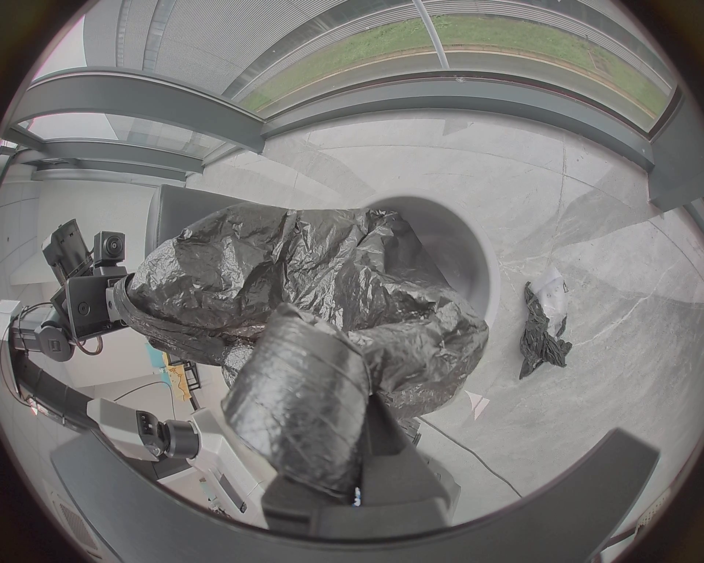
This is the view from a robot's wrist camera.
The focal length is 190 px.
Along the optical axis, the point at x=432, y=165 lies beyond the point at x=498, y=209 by 6.2 centimeters.
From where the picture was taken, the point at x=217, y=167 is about 114.6 centimeters away.
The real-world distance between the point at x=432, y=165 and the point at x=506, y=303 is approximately 33.6 centimeters.
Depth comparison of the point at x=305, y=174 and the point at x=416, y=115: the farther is the point at x=305, y=174.
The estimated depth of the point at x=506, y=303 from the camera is 31.6 centimeters.
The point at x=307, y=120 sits 54.4 centimeters from the camera.
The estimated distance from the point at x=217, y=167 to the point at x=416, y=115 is 152.8 centimeters.
